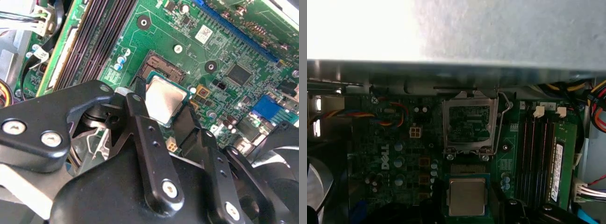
Depth comparison between the motherboard at pixel x=186, y=33 and the point at x=54, y=60: which is farther? Tell me briefly.
Answer: The motherboard at pixel x=186, y=33 is further away.
Which of the two, the point at x=221, y=115 or the point at x=267, y=179, is further from the camera? Tell me briefly.
Answer: The more distant is the point at x=221, y=115.
depth of the cpu at pixel x=166, y=97
Tell me briefly.
Answer: It's roughly 5.8 inches from the lens.
How much more depth does the point at x=201, y=155 have than the point at x=198, y=217? Tell me briefly.
Answer: The gap is 1.4 inches.
Report the depth value at the point at x=130, y=191. Tell me briefly.
Answer: The depth is 2.5 inches.
Distance between the motherboard at pixel x=186, y=33 and the cpu at pixel x=166, y=97 please
Tell me briefly.
Answer: approx 2.6 inches
What's the distance to the point at x=81, y=76 from the camera position? Tell me briefly.
Answer: Approximately 6.9 inches.
